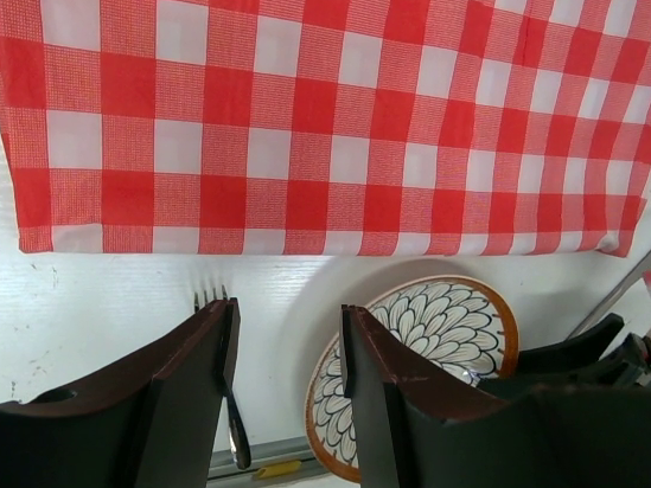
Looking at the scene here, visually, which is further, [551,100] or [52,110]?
[551,100]

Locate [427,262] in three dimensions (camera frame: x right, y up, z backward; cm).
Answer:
(8.5, -1.6, -39.6)

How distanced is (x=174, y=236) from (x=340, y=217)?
0.113m

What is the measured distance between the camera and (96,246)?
10.85 inches

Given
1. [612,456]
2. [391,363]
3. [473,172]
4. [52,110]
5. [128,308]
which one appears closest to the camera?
[612,456]

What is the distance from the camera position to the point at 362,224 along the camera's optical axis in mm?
334

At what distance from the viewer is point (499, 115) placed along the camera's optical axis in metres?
0.364

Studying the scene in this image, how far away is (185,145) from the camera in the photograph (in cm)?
28.3

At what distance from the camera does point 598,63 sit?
38.8 centimetres

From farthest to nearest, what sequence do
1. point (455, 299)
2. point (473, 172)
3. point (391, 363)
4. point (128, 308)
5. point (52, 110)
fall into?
point (455, 299) > point (473, 172) > point (128, 308) > point (52, 110) > point (391, 363)

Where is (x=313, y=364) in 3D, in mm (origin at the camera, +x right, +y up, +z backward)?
(-10, -101, -386)

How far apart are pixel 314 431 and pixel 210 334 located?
0.280 m

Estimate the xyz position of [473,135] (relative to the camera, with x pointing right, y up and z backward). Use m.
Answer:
(0.111, 0.081, -0.358)

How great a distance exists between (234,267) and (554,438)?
308 millimetres

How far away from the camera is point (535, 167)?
39.2 cm

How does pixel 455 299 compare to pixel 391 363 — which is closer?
pixel 391 363

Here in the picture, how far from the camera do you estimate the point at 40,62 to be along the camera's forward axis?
9.33 inches

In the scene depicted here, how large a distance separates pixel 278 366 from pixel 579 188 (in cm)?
30.7

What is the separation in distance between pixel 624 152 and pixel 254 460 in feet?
1.418

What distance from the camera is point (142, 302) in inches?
12.27

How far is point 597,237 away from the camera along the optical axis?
1.432ft

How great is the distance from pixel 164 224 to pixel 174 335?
0.615 ft
